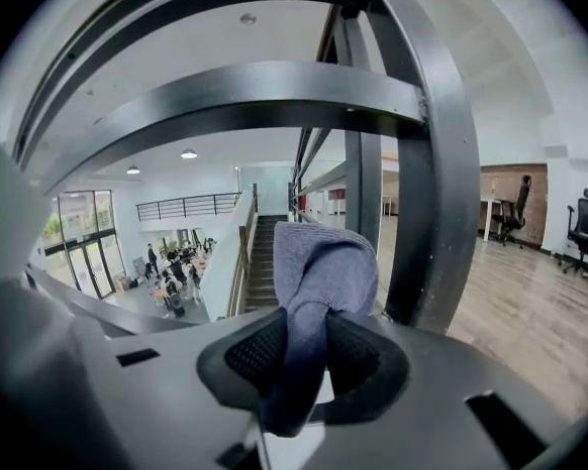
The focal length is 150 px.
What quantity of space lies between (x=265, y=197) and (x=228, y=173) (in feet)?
7.20

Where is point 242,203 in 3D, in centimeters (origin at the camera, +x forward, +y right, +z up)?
(467.0, -161.6, 100.3)

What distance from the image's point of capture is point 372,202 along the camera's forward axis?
257 millimetres

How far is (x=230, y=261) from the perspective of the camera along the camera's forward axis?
11.226 ft

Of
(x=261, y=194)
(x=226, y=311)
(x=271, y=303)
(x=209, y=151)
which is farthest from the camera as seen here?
(x=261, y=194)

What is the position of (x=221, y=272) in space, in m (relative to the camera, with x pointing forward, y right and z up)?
(2.895, -1.459, -0.762)

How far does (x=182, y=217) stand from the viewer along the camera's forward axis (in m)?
6.22

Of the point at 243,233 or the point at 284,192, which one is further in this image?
the point at 284,192

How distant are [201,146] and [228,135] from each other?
1.29 metres

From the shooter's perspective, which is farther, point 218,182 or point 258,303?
point 218,182

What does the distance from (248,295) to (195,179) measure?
561.3cm

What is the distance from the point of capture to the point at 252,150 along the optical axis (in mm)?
5763

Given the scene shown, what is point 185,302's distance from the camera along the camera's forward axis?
4668mm

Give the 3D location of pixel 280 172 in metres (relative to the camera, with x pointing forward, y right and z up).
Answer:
(7.677, -0.732, 3.258)

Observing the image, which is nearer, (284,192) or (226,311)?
(226,311)

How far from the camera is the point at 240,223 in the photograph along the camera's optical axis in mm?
4408

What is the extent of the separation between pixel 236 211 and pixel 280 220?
225.0 cm

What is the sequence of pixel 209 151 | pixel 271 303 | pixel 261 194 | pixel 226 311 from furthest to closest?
pixel 261 194, pixel 209 151, pixel 271 303, pixel 226 311

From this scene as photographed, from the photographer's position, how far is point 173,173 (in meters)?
5.82

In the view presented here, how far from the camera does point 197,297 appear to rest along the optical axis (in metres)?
5.04

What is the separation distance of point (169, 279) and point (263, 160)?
17.938ft

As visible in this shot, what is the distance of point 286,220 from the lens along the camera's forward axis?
20.106ft

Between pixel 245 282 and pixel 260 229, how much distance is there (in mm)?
2237
